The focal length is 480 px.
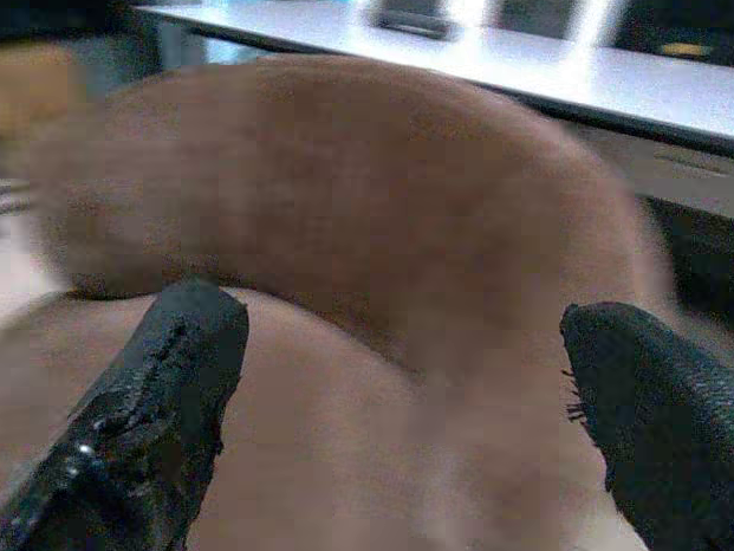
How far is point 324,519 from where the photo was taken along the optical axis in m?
0.48

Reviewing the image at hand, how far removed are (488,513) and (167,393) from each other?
1.346 feet

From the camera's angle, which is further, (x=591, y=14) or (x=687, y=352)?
(x=591, y=14)

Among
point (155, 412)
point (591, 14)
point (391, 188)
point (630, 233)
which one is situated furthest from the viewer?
point (591, 14)

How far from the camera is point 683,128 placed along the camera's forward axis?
63.1 centimetres

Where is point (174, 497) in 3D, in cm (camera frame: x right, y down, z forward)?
(-2.7, 3.1, 6.7)

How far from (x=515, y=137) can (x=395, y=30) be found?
63.5cm

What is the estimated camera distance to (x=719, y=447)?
2.39 inches

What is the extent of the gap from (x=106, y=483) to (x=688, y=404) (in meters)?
0.08

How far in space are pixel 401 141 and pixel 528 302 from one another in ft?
0.95

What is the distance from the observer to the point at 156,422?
6.3 cm

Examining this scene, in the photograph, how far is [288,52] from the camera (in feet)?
2.84

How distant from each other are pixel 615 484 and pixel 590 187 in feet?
1.53

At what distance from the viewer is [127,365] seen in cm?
6.7

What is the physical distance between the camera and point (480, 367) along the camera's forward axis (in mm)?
466

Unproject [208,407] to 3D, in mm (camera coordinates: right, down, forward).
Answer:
(-25, 21, 76)

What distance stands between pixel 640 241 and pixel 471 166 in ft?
0.68

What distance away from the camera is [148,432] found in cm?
6.2

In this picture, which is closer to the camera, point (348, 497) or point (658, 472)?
point (658, 472)

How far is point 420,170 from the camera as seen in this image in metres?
0.61

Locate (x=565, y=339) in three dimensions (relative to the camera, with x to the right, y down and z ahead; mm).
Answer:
(44, 14, 106)

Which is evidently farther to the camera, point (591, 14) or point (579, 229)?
point (591, 14)

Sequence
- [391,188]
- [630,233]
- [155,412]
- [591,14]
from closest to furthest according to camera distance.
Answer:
1. [155,412]
2. [630,233]
3. [391,188]
4. [591,14]
